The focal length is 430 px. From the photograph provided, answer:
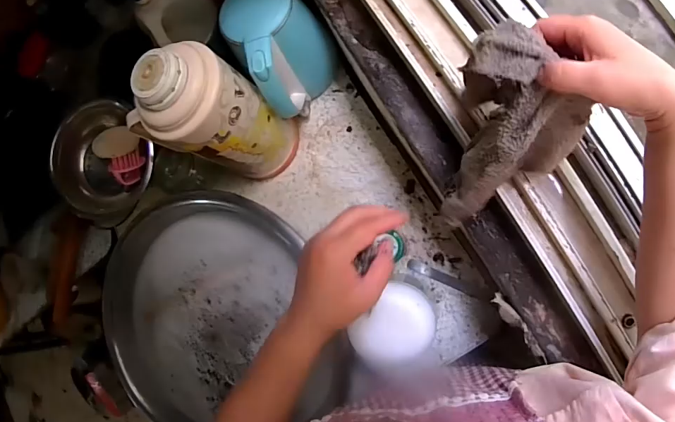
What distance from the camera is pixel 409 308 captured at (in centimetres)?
49.6

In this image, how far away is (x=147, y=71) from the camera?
0.405 metres

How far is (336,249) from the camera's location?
34.5 centimetres

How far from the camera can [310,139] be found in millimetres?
697

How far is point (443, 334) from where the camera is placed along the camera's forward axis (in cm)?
63.0

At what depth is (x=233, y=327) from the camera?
0.653 meters

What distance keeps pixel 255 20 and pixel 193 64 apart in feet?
0.415

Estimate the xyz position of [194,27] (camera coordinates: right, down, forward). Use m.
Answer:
(-0.220, -0.260, 0.573)

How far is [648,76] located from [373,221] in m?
0.236

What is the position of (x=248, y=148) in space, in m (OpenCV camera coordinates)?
(-0.120, -0.080, 0.567)

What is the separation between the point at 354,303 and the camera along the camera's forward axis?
0.349 m

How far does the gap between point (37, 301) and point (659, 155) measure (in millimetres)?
1130

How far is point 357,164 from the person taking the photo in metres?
0.673

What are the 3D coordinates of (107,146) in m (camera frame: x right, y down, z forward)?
(-0.378, -0.091, 0.626)

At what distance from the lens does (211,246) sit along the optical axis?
64.8 centimetres
